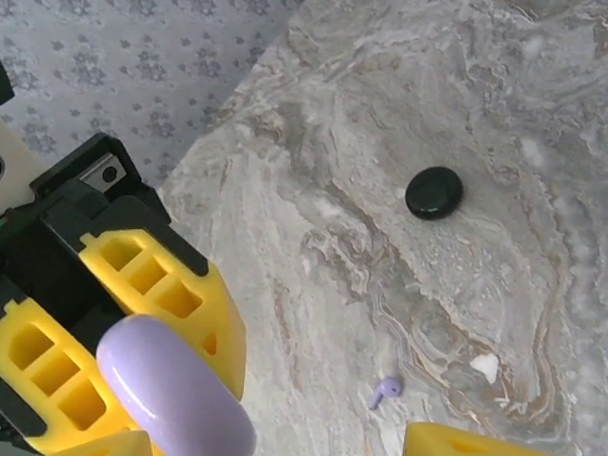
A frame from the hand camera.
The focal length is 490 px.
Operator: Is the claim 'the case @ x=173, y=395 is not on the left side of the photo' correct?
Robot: No
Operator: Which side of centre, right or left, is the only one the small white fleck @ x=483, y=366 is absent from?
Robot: Left
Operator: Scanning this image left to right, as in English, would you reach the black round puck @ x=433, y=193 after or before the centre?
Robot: After
